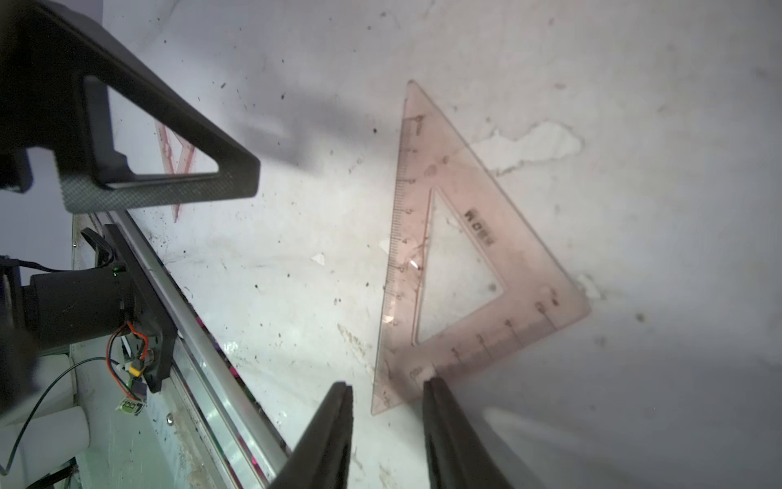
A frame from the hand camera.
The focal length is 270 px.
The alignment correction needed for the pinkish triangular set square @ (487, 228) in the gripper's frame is 3 centimetres right and 5 centimetres up.
